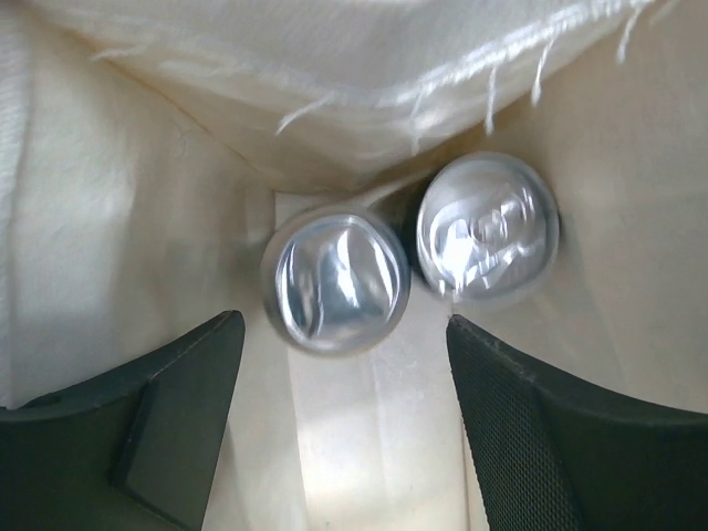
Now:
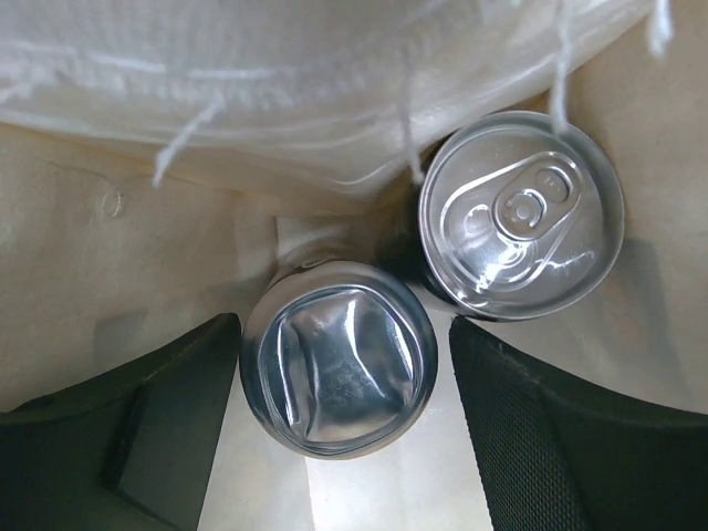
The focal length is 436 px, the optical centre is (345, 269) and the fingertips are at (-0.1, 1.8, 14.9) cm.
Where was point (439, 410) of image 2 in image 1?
[414, 365]
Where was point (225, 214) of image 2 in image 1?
[241, 176]
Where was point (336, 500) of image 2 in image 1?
[320, 447]
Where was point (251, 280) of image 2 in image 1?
[255, 244]
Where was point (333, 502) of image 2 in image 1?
[317, 449]
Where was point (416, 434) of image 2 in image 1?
[392, 386]
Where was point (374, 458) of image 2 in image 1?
[355, 409]
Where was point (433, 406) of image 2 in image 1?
[408, 362]
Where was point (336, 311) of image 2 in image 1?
[336, 236]
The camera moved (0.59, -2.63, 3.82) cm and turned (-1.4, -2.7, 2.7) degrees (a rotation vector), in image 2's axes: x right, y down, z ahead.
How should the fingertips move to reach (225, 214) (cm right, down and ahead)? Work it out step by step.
In image 1: (241, 176)
Lens distortion: small
Without the rotation = (241, 176) rotated by (1.4, 2.7, -2.7) degrees = (258, 170)
Shift in y = 170 - 214 = -44 px
Pixels from centre = 170 - 269 = -99 px
Depth = (focal length · move down - pixels from centre · move ahead) / shift = (436 · (-2.63) - (-99) · 3.82) / (-44) = (-1146.68 - (-378.18)) / (-44) = -768.5 / (-44) = 17.5 cm
Right of the camera = (x - centre x) · depth / focal length = (225 - 345) · 17.5 / 436 = -4.8 cm
Down from the camera = (y - centre y) · depth / focal length = (214 - 269) · 17.5 / 436 = -2.2 cm
From the fingertips = (right, down, depth) - fingertips = (-4.8, -2.2, 17.5) - (-0.1, 1.8, 14.9) = (-4.7, -4.0, 2.6) cm
Between the fingers? no
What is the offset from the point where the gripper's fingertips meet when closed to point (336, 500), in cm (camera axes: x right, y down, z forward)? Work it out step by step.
In image 1: (320, 447)
Lens distortion: small
Without the rotation = (320, 447) rotated by (1.4, 2.7, -2.7) degrees = (349, 435)
Shift in y = 435 - 500 = -65 px
Pixels from centre = 435 - 269 = 166 px
Depth = (focal length · move down - pixels from centre · move ahead) / shift = (436 · (-2.63) - 166 · 3.82) / (-65) = (-1146.68 - 634.12) / (-65) = -1780.8 / (-65) = 27.4 cm
Right of the camera ≈ -0.5 cm
Down from the camera ≈ 14.7 cm
From the fingertips = (right, down, depth) - fingertips = (-0.5, 14.7, 27.4) - (-0.1, 1.8, 14.9) = (-0.4, 12.9, 12.5) cm
Between the fingers? no
